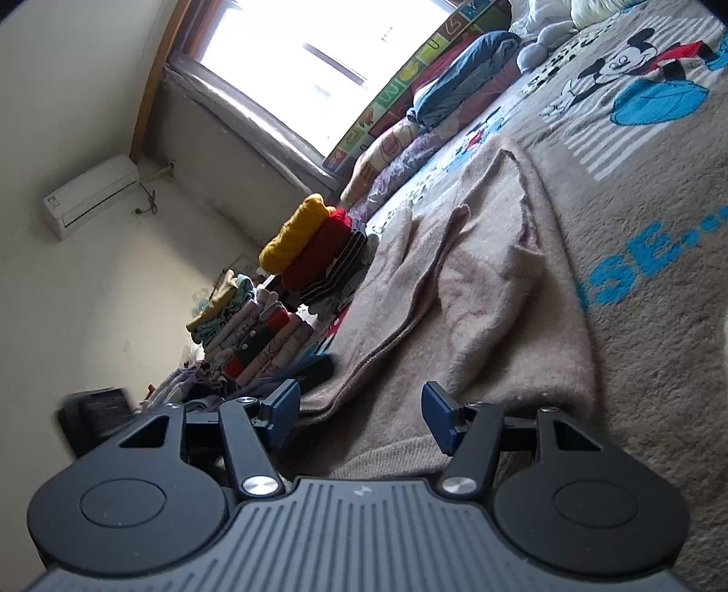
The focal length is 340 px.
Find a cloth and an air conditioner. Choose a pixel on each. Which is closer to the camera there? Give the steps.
Cloth: at (330, 239), depth ≈ 66.4 cm
Air conditioner: at (92, 192), depth ≈ 171.3 cm
Comparison: 66.4 < 171.3
Closer to the camera: cloth
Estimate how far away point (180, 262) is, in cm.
208.7
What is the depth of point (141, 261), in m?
1.918
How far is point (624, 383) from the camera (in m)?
0.094
